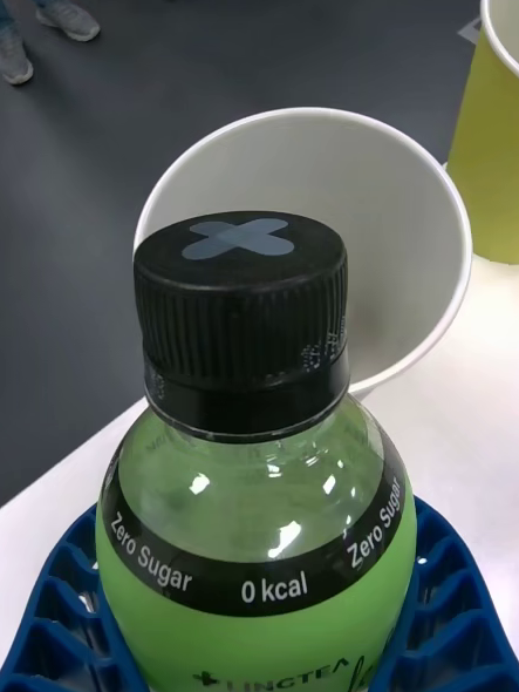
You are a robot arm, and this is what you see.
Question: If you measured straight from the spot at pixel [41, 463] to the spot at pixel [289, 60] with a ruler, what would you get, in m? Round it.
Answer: 1.54 m

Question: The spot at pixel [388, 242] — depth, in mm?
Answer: 380 mm

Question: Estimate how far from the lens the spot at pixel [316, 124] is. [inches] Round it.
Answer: 13 in

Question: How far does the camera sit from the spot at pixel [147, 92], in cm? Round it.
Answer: 162 cm

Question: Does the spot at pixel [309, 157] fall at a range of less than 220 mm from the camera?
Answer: No

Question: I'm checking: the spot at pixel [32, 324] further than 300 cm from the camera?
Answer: No

